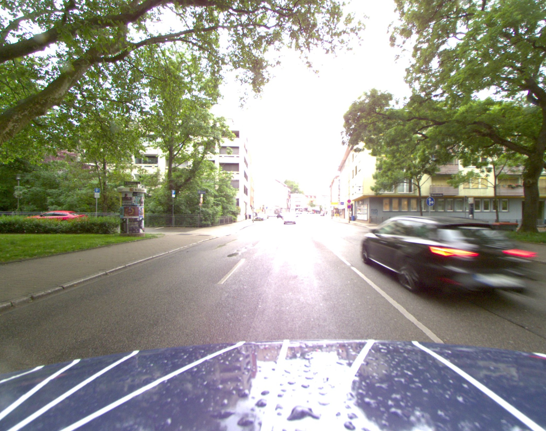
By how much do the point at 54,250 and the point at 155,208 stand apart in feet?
56.0

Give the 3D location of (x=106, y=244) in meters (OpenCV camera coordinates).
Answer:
(-7.45, 1.29, 11.85)

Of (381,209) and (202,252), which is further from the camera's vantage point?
(381,209)

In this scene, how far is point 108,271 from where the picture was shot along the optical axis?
7.54 meters

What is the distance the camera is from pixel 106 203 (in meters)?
27.8

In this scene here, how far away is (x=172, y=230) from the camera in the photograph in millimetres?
21095

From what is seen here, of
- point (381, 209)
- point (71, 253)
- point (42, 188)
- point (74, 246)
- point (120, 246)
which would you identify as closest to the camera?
point (71, 253)

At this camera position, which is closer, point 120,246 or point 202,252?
point 202,252

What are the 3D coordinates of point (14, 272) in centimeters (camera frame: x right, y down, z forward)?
(-688, 153, 716)

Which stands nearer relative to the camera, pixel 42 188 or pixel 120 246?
pixel 120 246

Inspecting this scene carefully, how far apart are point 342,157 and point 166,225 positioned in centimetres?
5086

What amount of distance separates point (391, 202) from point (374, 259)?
101 ft

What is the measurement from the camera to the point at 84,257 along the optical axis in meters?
9.46

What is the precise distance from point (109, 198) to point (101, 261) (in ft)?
76.0

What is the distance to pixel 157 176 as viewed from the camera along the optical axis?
34706 mm

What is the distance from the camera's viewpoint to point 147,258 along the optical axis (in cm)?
956

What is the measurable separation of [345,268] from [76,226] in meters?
17.7

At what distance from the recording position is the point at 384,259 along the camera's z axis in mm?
5619

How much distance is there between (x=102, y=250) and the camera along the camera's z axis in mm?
10937

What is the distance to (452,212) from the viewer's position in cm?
3340

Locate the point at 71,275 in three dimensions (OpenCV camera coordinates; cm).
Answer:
(-530, 160, 700)

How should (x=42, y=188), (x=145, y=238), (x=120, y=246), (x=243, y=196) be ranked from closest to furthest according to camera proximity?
(x=120, y=246) → (x=145, y=238) → (x=42, y=188) → (x=243, y=196)

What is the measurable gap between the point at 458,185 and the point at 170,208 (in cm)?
3104
